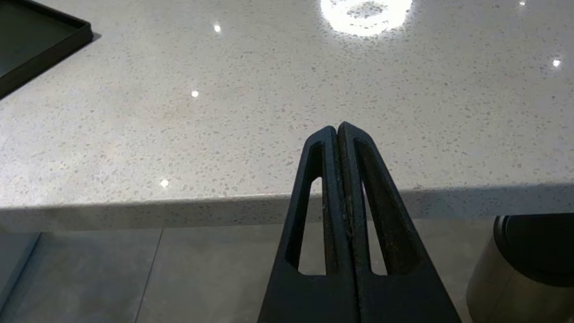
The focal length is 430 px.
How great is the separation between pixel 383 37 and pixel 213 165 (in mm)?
213

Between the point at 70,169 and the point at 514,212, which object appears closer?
the point at 514,212

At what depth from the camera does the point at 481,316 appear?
0.949 metres

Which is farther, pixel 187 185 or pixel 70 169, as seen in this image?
pixel 70 169

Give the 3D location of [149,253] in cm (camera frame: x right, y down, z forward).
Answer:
(-39.3, 26.5, 124.5)

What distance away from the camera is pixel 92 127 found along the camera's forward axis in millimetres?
396

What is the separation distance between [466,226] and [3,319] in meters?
1.277

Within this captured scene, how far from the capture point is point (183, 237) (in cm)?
126.6

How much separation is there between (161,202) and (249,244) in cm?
91.5

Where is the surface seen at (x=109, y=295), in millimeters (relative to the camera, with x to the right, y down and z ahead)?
(-480, 364, 1177)

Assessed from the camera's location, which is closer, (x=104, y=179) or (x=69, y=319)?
(x=104, y=179)

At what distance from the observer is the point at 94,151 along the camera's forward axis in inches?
14.70

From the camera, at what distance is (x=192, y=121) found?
1.240 feet

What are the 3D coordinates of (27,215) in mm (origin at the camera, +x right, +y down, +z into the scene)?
(-206, 43, 346)

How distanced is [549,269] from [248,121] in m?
0.680

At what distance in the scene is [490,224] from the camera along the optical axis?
44.55 inches

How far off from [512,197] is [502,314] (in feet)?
2.390

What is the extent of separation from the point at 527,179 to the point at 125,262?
1.172 m

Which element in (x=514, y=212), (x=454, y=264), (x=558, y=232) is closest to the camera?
(x=514, y=212)

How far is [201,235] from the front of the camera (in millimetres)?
1260

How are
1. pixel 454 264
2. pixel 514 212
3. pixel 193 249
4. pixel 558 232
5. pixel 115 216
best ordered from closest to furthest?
pixel 514 212
pixel 115 216
pixel 558 232
pixel 454 264
pixel 193 249

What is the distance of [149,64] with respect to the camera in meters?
0.451

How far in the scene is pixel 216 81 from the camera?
0.412m
